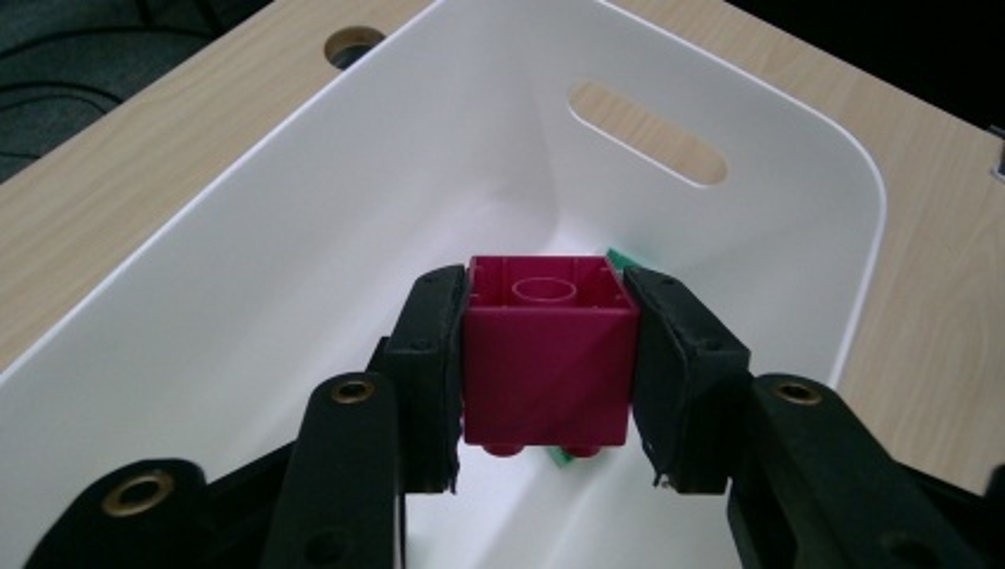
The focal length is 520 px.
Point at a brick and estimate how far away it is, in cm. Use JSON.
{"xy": [546, 356], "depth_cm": 8.6}
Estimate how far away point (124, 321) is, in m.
0.15
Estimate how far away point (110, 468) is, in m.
0.17
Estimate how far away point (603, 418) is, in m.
0.09
